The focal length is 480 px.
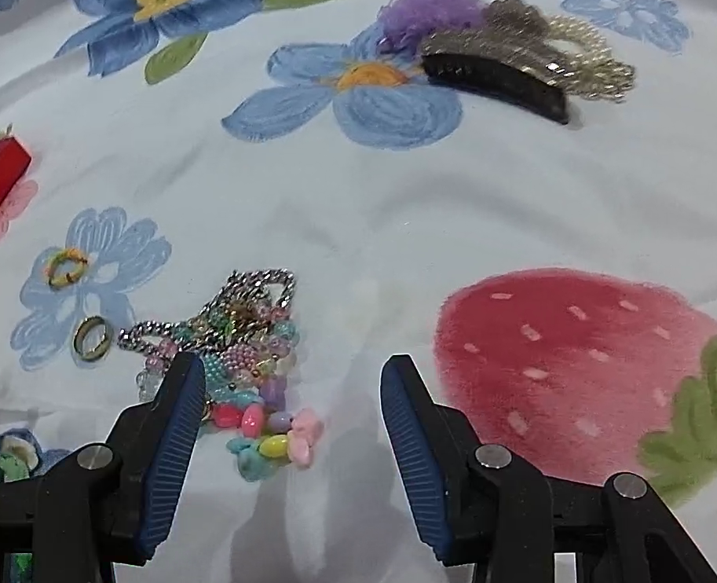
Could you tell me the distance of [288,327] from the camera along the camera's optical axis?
0.19 meters

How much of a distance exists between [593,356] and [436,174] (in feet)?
0.36

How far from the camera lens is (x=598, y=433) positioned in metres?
0.14

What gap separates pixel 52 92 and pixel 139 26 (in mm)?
115

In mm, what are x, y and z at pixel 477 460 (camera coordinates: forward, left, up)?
(81, -22, -30)

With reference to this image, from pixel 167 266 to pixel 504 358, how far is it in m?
0.17

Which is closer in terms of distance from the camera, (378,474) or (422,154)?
(378,474)

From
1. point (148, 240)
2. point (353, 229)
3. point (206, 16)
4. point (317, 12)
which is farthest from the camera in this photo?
point (206, 16)

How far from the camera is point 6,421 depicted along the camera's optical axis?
0.19 metres

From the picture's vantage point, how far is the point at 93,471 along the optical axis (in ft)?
0.23

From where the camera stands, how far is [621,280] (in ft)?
0.56

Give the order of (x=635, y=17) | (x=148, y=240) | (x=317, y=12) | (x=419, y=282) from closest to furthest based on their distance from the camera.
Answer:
(x=419, y=282), (x=148, y=240), (x=635, y=17), (x=317, y=12)

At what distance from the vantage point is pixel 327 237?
0.21 m

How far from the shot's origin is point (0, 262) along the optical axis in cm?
27.1

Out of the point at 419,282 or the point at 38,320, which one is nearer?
the point at 419,282

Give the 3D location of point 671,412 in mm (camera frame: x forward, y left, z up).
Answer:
(134, -105, -42)

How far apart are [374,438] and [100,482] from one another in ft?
0.32

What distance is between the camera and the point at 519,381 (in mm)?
151

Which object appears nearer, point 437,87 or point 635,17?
point 437,87

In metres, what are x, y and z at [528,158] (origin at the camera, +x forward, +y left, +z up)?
(0.210, -0.080, 0.059)

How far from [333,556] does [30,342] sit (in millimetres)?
202

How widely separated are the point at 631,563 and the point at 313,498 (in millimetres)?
110

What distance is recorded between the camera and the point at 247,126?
10.38 inches
